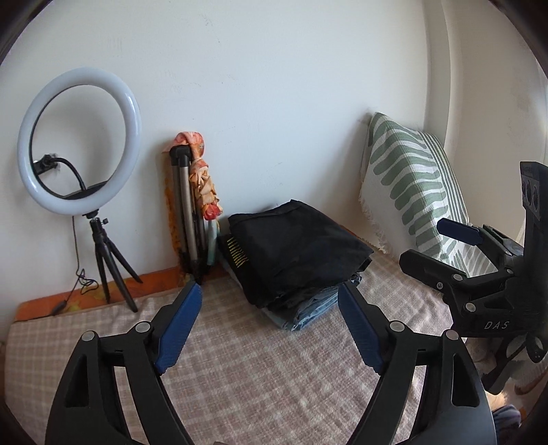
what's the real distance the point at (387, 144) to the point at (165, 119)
59.0cm
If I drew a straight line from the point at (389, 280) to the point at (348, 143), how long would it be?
41.2cm
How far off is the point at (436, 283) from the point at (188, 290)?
14.7cm
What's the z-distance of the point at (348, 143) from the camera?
57.1cm
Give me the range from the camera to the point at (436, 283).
9.8cm
